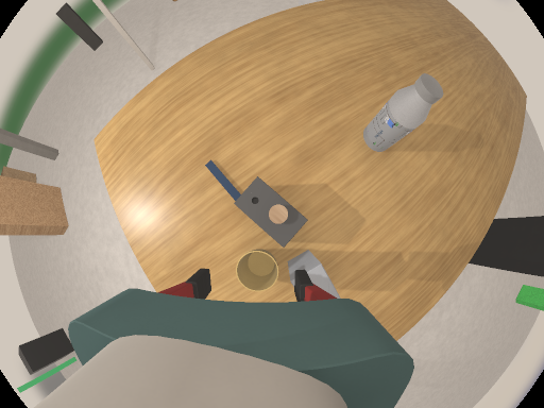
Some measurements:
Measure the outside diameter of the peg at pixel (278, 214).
1.9 cm

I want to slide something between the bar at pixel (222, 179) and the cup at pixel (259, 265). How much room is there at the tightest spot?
7.0 cm

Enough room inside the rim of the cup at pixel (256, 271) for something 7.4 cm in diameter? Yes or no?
no

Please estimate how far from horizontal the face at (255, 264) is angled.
1 degree

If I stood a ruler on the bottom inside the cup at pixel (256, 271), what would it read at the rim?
4.5 cm

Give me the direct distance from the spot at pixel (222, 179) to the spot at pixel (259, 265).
12.9 cm

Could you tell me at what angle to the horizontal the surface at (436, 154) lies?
0 degrees

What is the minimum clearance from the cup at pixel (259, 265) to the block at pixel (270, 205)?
1.8 cm

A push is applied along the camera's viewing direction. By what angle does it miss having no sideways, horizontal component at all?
6 degrees

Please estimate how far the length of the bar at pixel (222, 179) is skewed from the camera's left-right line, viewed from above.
48 degrees

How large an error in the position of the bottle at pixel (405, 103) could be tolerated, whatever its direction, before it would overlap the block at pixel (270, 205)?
15.3 cm

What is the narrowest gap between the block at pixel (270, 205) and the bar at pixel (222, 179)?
1.3 cm

